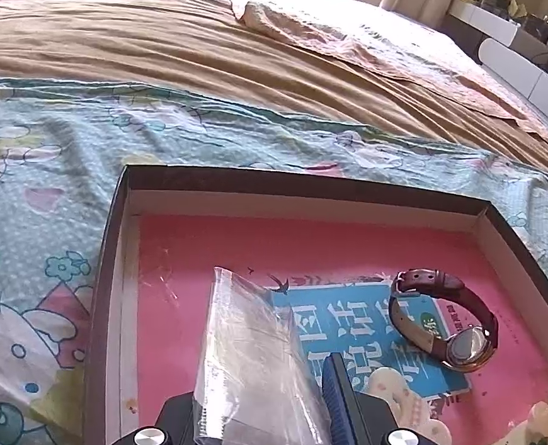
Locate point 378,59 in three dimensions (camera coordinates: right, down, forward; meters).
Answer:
(0.192, -0.308, 0.661)

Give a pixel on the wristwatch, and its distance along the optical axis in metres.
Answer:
[448,316], 0.239 metres

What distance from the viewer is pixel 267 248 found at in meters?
0.249

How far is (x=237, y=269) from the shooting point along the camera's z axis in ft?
0.755

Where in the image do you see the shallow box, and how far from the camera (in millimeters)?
(514,264), 280 millimeters

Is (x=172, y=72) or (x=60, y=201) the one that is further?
(x=172, y=72)

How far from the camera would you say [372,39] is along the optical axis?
859 mm

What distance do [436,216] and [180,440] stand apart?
0.287 m

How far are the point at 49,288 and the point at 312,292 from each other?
152 millimetres

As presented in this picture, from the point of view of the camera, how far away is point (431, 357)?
211mm

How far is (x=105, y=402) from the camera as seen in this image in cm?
13.0

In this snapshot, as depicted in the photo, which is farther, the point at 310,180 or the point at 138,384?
the point at 310,180

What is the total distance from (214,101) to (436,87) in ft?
1.581

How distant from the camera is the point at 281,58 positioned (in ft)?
1.838

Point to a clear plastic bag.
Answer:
[256, 376]

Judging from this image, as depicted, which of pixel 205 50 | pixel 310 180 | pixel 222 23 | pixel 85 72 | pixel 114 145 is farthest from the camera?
pixel 222 23

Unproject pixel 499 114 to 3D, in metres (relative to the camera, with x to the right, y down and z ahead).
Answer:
(0.464, -0.240, 0.692)

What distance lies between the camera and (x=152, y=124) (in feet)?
1.094

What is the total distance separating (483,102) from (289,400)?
81.6 cm

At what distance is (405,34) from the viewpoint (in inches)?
43.66
